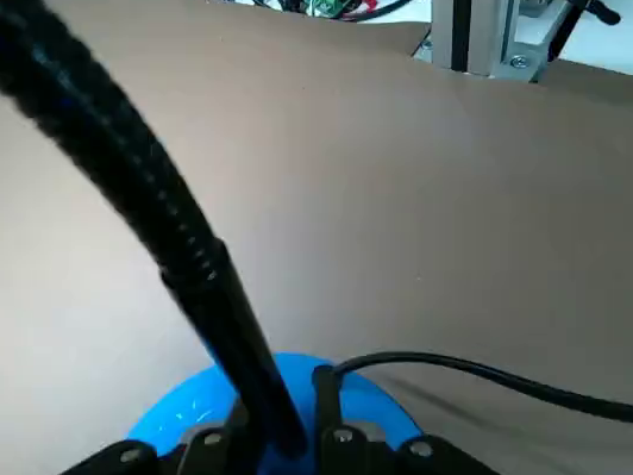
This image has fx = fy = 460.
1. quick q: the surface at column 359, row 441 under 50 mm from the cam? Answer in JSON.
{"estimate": false}
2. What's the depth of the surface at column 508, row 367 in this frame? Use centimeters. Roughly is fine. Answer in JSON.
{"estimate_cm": 18}
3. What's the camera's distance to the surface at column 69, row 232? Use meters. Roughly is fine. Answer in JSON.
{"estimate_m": 0.28}
